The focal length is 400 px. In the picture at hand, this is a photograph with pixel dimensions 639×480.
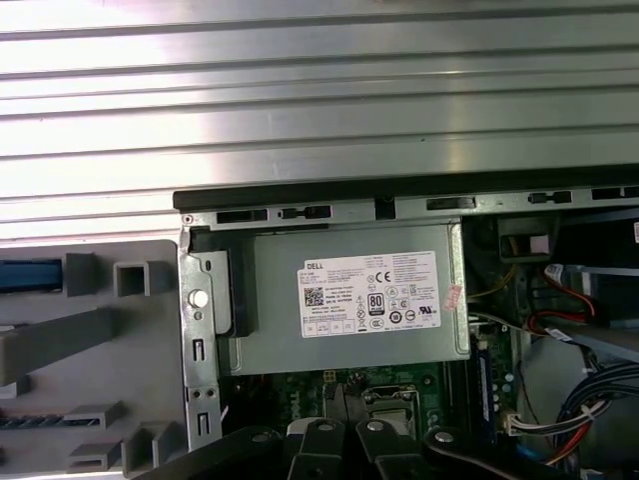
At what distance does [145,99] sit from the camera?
14.82 inches

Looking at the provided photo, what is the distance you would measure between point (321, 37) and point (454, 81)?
0.136 m

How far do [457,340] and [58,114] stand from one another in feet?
1.327

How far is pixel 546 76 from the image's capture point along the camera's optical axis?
0.384m

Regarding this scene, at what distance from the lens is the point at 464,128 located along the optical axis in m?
0.381

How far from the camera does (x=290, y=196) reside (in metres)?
0.208

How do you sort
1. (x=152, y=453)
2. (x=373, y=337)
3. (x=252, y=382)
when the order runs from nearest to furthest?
(x=373, y=337) < (x=252, y=382) < (x=152, y=453)

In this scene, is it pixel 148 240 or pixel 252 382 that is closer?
pixel 252 382

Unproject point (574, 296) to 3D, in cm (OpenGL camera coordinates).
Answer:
(19.2, -3.9, -29.5)

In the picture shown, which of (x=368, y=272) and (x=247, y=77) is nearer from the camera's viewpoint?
(x=368, y=272)

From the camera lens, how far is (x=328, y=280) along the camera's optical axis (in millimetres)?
218

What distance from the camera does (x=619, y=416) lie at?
37.2 centimetres

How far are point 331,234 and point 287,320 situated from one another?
0.053 metres

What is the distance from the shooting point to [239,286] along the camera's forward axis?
20.8 centimetres

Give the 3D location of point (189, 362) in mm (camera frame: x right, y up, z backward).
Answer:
(-67, -61, -203)

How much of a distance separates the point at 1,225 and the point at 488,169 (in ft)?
1.545

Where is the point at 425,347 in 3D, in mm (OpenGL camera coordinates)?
(59, -57, -218)

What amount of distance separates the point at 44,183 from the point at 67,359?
0.551 ft

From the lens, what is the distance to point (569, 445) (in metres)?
0.311

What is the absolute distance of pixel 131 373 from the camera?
0.365 metres

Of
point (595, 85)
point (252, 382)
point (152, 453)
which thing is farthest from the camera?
point (595, 85)

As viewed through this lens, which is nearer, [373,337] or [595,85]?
[373,337]

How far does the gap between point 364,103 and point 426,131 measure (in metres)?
0.066
